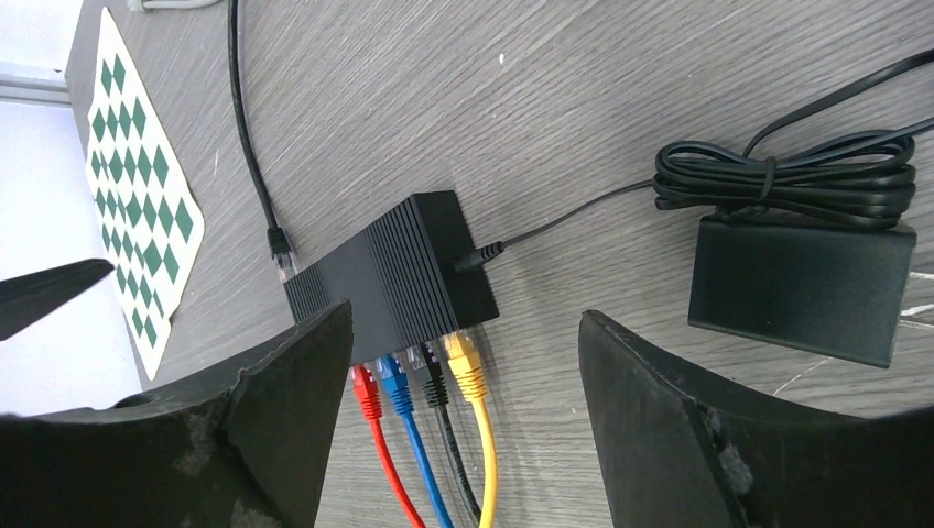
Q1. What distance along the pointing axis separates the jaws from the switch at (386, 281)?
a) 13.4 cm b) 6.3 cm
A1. b

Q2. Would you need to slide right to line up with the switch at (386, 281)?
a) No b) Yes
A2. a

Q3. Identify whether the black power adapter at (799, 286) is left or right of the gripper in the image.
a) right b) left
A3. a

